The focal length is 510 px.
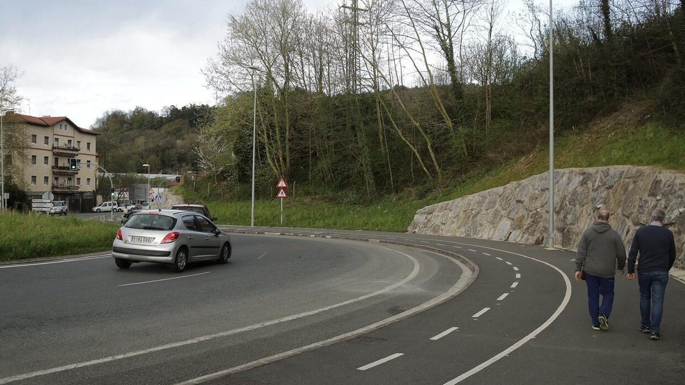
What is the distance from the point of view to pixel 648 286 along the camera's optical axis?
686 cm

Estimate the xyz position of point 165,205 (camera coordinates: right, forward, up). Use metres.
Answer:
(-18.85, 54.03, -1.40)

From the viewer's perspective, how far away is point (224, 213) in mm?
45031

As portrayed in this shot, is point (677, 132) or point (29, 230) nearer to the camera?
point (29, 230)

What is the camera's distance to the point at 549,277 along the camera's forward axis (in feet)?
39.6

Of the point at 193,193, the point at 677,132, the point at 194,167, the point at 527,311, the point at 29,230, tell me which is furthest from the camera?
the point at 194,167

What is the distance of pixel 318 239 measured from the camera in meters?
26.4

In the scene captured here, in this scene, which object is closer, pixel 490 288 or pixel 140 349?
pixel 140 349

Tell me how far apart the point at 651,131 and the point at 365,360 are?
21.1m

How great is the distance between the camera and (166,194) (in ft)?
185

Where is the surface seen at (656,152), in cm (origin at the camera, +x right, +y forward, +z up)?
(1203, 1942, 153)

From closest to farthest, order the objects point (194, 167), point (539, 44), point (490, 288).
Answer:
point (490, 288) → point (539, 44) → point (194, 167)

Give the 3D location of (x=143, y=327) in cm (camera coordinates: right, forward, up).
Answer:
(-276, 703, -187)

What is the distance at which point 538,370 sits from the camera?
526 cm

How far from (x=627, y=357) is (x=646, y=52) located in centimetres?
2584

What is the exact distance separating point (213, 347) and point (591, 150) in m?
23.2

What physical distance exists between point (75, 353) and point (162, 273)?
6.98 meters

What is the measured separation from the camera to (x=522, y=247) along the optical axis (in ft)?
67.1

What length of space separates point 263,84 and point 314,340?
40032 millimetres

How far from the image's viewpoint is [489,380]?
4957 millimetres

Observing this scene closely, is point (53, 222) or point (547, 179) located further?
point (547, 179)

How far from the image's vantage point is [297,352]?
5.88 metres

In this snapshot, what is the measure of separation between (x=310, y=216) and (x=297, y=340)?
33569 millimetres
